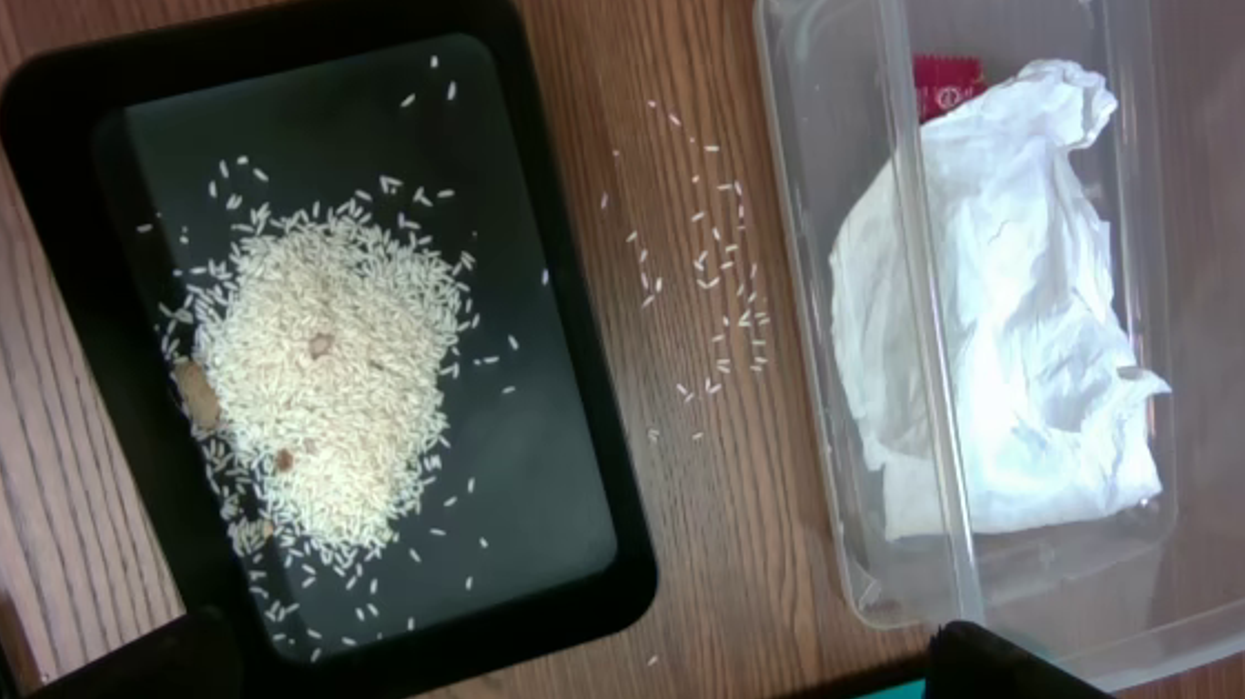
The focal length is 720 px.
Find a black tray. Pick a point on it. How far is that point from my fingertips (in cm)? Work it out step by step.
Where the fingertips would meet: pixel (578, 650), depth ≈ 9.5 cm
Black tray: pixel (276, 83), depth ≈ 29.1 cm
Forward = object depth - fingertip depth = 29.1 - 9.5 = 19.6 cm
Right of the fingertips ≈ -12.5 cm
Down from the fingertips ≈ -16.1 cm
Straight-line distance = √(forward² + right² + down²) = √(19.6² + (-12.5)² + (-16.1)²) = 28.3 cm
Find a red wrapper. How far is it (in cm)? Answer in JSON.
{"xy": [950, 83], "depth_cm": 29.2}
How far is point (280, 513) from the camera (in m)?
0.32
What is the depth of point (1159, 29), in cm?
34.4
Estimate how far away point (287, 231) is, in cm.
29.9
